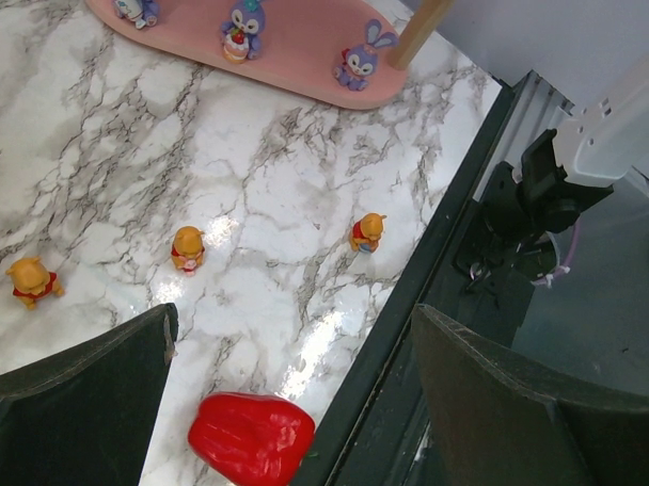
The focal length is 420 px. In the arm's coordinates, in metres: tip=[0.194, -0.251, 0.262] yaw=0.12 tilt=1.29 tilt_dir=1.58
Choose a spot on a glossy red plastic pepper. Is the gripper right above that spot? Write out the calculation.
Glossy red plastic pepper: pixel (254, 437)
Where the gripper would land: (209, 384)
Error right in the image ≈ 0.029 m
Error up in the image ≈ -0.043 m
Image right, in the arm's axes = (cos(yaw), sin(yaw)) = (cos(0.12), sin(0.12)) = (0.993, 0.120)
Image up, in the arm's axes = (-sin(yaw), cos(yaw)) = (-0.120, 0.993)
Move = error right * image right + error up * image up = 0.029 * (0.993, 0.120) + (-0.043) * (-0.120, 0.993) = (0.034, -0.039) m
New position = tip + move = (0.194, -0.251) + (0.034, -0.039) = (0.228, -0.290) m
Length of the move = sqrt(0.034^2 + (-0.039)^2) = 0.052 m
Lined up (within 0.02 m)? 0.052 >= 0.02, so no
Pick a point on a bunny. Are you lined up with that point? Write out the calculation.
Bunny: pixel (361, 61)
Where the gripper would land: (209, 384)
Error right in the image ≈ 0.124 m
Error up in the image ≈ 0.339 m
Image right, in the arm's axes = (cos(yaw), sin(yaw)) = (cos(0.12), sin(0.12)) = (0.993, 0.120)
Image up, in the arm's axes = (-sin(yaw), cos(yaw)) = (-0.120, 0.993)
Move = error right * image right + error up * image up = 0.124 * (0.993, 0.120) + 0.339 * (-0.120, 0.993) = (0.082, 0.352) m
New position = tip + move = (0.194, -0.251) + (0.082, 0.352) = (0.276, 0.101) m
Length of the move = sqrt(0.082^2 + 0.352^2) = 0.361 m
Lined up (within 0.02 m)? 0.361 >= 0.02, so no
